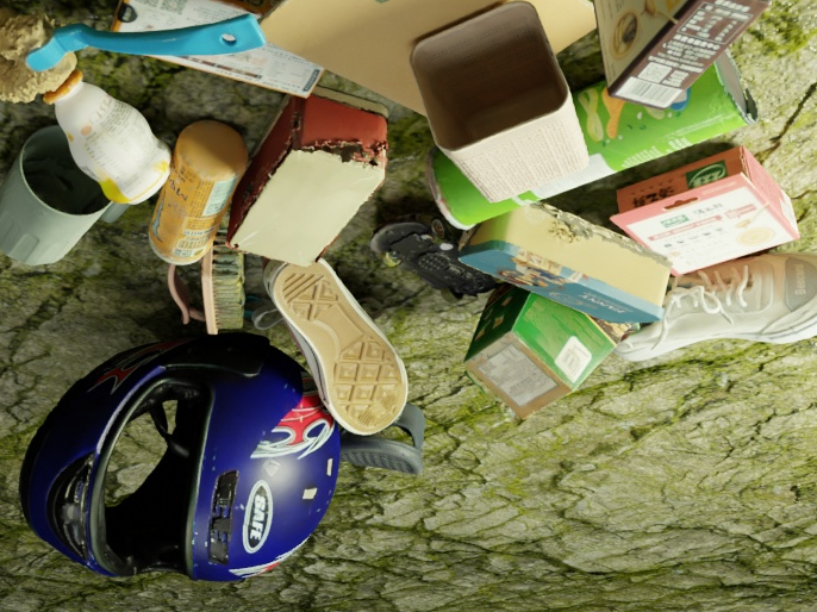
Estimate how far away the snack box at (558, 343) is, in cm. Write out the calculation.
Opposite edges: (481, 312), (609, 354)
Real size parallel to the image plane ≈ 12.4 cm
Size in the image = √((609 − 481)² + (354 − 312)²) = 135 px
Focal length ≈ 1090 px
Depth = focal length × real size / size in the image = 1090 × 12.4 / 135 = 100.1 cm
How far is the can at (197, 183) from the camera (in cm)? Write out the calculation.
Opposite edges: (222, 122), (174, 265)
Real size parallel to the image plane ≈ 12.6 cm
Size in the image = √((222 − 174)² + (265 − 122)²) = 151 px
Depth = focal length × real size / size in the image = 1090 × 12.6 / 151 = 91.0 cm
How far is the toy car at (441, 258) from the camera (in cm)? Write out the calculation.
Opposite edges: (380, 227), (498, 285)
Real size parallel to the image plane ≈ 11.9 cm
Size in the image = √((498 − 380)² + (285 − 227)²) = 131 px
Depth = focal length × real size / size in the image = 1090 × 11.9 / 131 = 99.0 cm
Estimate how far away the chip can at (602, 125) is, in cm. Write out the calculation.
Opposite edges: (431, 194), (741, 79)
Real size parallel to the image plane ≈ 24.8 cm
Size in the image = √((741 − 431)² + (194 − 79)²) = 331 px
Depth = focal length × real size / size in the image = 1090 × 24.8 / 331 = 81.7 cm
